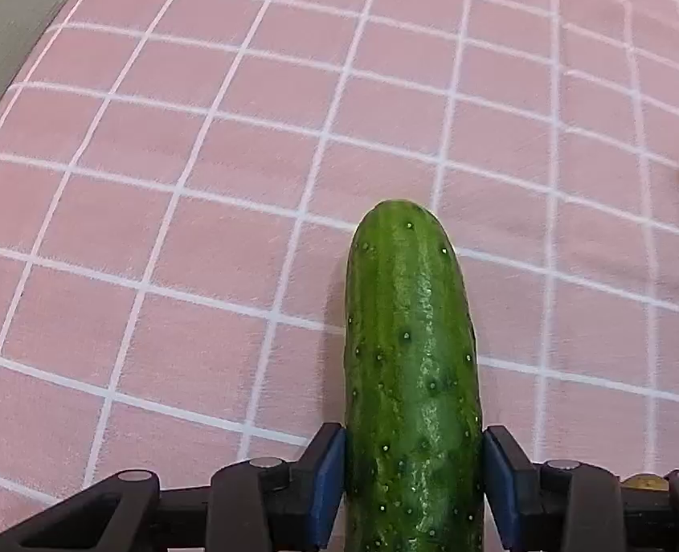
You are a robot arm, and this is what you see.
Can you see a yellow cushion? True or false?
false
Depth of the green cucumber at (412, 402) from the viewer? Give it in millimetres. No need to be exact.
The depth is 142 millimetres.
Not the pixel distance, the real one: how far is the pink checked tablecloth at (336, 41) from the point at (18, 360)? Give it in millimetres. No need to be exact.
It comes to 190 millimetres.
